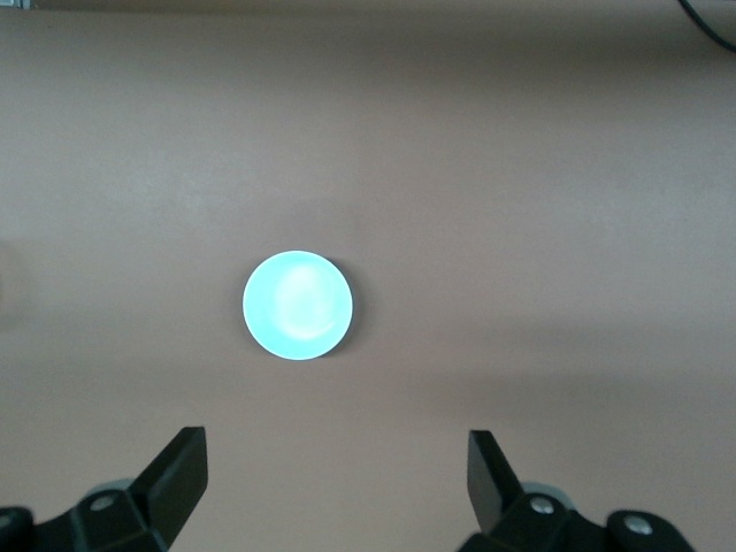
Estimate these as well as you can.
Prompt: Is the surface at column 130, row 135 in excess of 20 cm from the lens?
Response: Yes

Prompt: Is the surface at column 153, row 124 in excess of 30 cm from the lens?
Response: Yes

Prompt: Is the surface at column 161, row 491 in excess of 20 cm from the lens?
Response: No

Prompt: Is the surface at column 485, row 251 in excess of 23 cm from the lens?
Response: Yes

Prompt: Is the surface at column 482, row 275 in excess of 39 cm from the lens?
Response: Yes

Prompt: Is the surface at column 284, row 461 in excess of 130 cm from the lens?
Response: No

